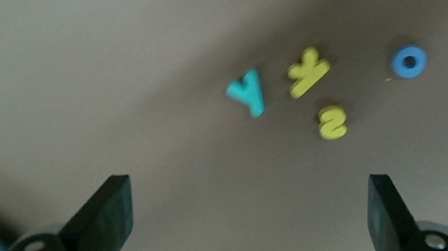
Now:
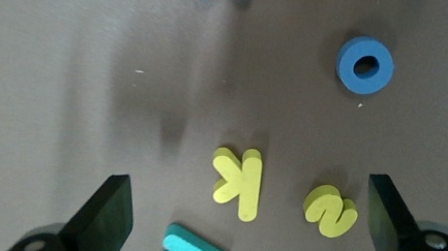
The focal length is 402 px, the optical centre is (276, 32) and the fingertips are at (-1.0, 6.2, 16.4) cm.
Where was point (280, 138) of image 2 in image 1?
[341, 66]
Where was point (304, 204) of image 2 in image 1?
[321, 110]
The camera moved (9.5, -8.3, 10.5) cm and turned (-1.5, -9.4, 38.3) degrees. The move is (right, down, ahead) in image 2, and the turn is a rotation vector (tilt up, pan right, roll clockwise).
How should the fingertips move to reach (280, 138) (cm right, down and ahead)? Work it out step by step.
In image 1: (341, 66)
Lens distortion: small
Without the rotation = (341, 66) rotated by (1.5, 9.4, -38.3) degrees = (410, -14)
Shift in y = -14 - 138 = -152 px
Pixels from centre = -14 - 32 = -46 px
Depth = (focal length * move down - pixels from centre * move ahead) / shift = (402 * (-8.3) - (-46) * 10.5) / (-152) = (-3336.6 - (-483)) / (-152) = -2853.6 / (-152) = 18.8 cm
Right of the camera = (x - centre x) * depth / focal length = (280 - 276) * 18.8 / 402 = 0.2 cm
Down from the camera = (y - centre y) * depth / focal length = (138 - 32) * 18.8 / 402 = 5.0 cm
From the fingertips = (right, down, depth) - fingertips = (0.2, 5.0, 18.8) - (-1.0, 6.2, 16.4) = (1.2, -1.2, 2.4) cm
Between the fingers? no
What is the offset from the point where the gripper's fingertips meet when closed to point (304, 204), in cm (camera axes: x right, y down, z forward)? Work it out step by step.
In image 1: (321, 110)
Lens distortion: small
Without the rotation = (321, 110) rotated by (1.5, 9.4, -38.3) degrees = (422, 35)
Shift in y = 35 - 204 = -169 px
Pixels from centre = 35 - 32 = 3 px
Depth = (focal length * move down - pixels from centre * move ahead) / shift = (402 * (-8.3) - 3 * 10.5) / (-169) = (-3336.6 - 31.5) / (-169) = -3368.1 / (-169) = 19.9 cm
Right of the camera = (x - centre x) * depth / focal length = (304 - 276) * 19.9 / 402 = 1.4 cm
Down from the camera = (y - centre y) * depth / focal length = (204 - 32) * 19.9 / 402 = 8.5 cm
From the fingertips = (right, down, depth) - fingertips = (1.4, 8.5, 19.9) - (-1.0, 6.2, 16.4) = (2.4, 2.3, 3.5) cm
Between the fingers? no
